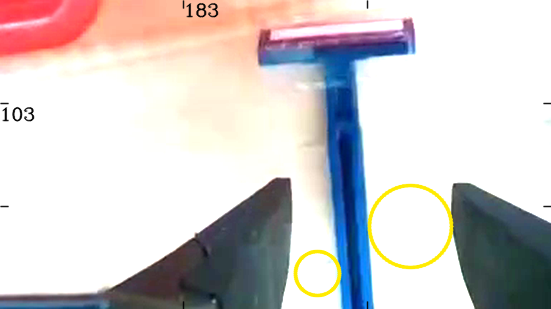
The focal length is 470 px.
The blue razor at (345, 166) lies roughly 3 centimetres from the fingertips.
